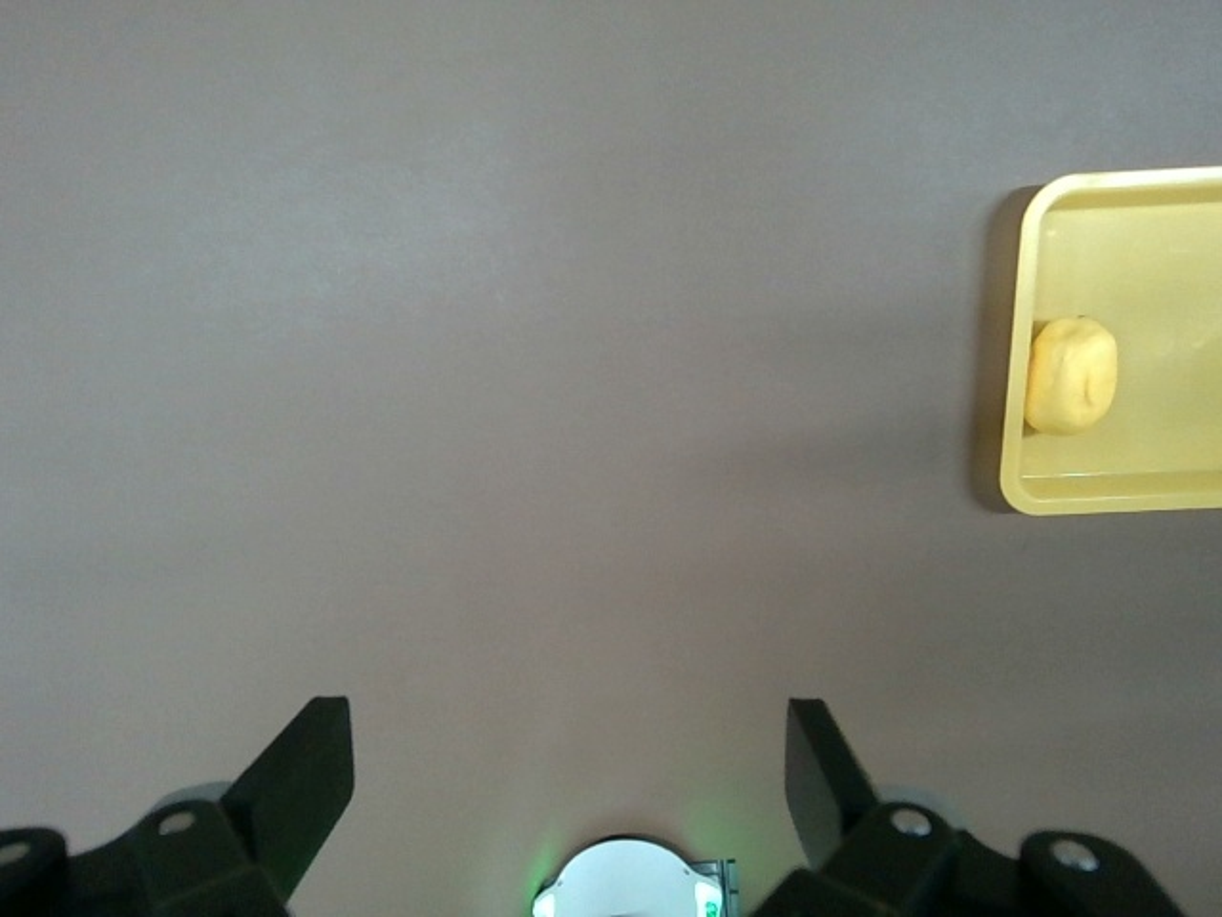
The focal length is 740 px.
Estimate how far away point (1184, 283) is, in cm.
57.9
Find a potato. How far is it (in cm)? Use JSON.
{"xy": [1075, 367], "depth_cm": 55.2}
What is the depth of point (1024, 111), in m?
0.547
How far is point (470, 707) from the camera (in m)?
0.680
